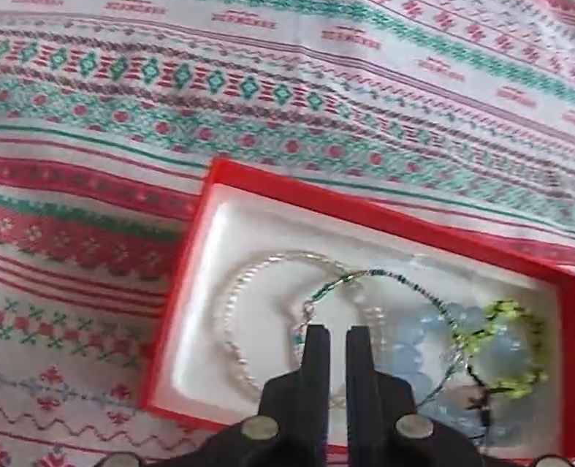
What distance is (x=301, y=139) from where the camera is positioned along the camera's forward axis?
0.226 meters

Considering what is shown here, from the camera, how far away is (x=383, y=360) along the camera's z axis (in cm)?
16.5

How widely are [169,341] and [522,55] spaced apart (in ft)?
1.119

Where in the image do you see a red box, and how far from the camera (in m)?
(357, 212), 0.176 m

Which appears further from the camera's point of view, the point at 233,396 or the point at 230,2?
the point at 230,2

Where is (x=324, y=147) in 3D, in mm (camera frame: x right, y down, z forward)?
(19, -44, 226)

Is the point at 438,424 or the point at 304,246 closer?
the point at 438,424

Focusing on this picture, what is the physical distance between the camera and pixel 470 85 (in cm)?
29.9

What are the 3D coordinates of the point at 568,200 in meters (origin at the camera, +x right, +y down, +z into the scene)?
(0.203, -0.024, 0.280)

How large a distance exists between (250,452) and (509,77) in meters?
0.341

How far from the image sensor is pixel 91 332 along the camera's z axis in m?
0.173

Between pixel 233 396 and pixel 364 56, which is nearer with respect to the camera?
pixel 233 396

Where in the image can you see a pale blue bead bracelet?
[408,350]

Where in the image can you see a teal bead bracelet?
[351,278]

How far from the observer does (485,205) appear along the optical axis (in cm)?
24.4

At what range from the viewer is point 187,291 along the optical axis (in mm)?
154

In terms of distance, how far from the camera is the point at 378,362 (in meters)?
0.165

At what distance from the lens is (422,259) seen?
0.603ft

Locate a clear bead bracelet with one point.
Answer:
[229, 310]

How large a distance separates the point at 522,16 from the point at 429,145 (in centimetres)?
19.8

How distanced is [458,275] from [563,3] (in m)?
0.365
